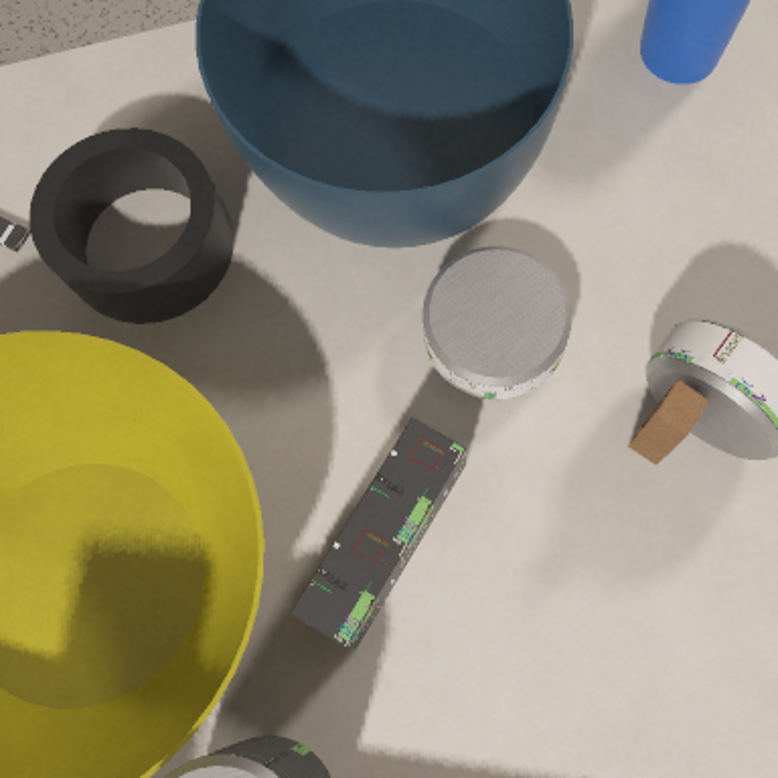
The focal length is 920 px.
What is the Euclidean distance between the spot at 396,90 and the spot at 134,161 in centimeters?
16.7 cm
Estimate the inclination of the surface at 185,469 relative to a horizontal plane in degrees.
55 degrees
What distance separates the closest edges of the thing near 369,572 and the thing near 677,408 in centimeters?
9.5 cm
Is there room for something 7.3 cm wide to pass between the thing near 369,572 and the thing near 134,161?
yes
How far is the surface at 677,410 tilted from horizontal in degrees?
1 degree
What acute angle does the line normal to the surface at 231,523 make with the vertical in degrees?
58 degrees
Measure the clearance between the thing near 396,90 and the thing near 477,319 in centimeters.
1.7 cm
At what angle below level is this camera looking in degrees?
73 degrees
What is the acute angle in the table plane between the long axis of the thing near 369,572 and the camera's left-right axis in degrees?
58 degrees
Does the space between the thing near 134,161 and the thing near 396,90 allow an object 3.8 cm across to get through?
no
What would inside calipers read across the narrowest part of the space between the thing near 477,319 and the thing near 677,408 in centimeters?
6.0 cm
